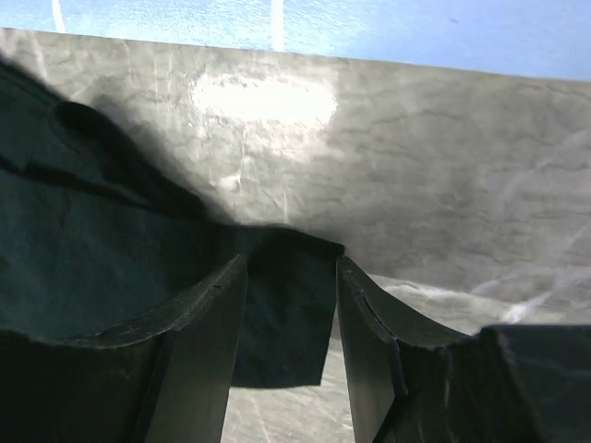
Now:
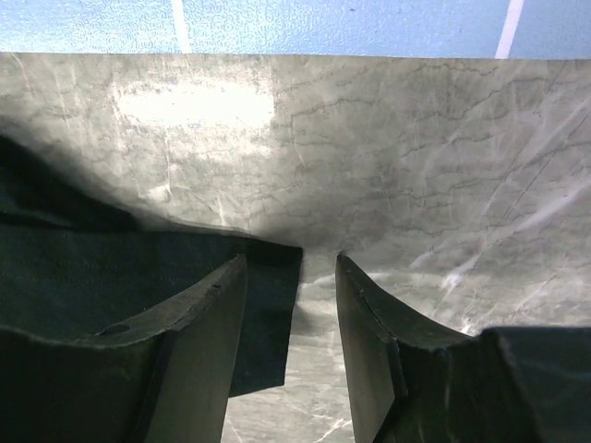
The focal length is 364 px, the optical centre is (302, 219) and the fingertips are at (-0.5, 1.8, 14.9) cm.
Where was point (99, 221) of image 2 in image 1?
[171, 201]
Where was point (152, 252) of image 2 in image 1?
[214, 237]
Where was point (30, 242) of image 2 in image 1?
[108, 214]
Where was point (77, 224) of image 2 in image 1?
[151, 202]
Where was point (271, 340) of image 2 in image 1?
[312, 339]
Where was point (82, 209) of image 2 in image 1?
[158, 188]
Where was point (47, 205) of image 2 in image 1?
[129, 179]
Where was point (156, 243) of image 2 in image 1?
[219, 229]
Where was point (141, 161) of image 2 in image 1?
[218, 149]
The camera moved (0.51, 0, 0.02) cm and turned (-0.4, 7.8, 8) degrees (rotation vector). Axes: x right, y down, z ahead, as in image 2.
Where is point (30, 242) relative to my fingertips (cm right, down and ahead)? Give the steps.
Same point in image 1: (108, 214)
Lens distortion: small, but the point shifts too little to triangulate reliably
Depth by eye ≈ 13.9 cm
Right of the camera = (x − centre x) × depth / focal length = (30 − 302) × 13.9 / 364 = -10.4 cm
Down from the camera = (y − centre y) × depth / focal length = (242 − 219) × 13.9 / 364 = 0.9 cm
Offset = (right, down, depth) − fingertips = (-10.4, 0.9, 13.9) − (-0.5, 1.8, 14.9) = (-9.9, -0.9, -1.0) cm
Between the fingers? no
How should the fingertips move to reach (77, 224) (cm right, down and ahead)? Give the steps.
Same point in image 1: (151, 202)
Lens distortion: small, but the point shifts too little to triangulate reliably
Depth by eye ≈ 14.3 cm
Right of the camera ≈ -9.0 cm
Down from the camera ≈ 0.2 cm
Offset = (right, down, depth) − fingertips = (-9.0, 0.2, 14.3) − (-0.5, 1.8, 14.9) = (-8.5, -1.6, -0.6) cm
Between the fingers? no
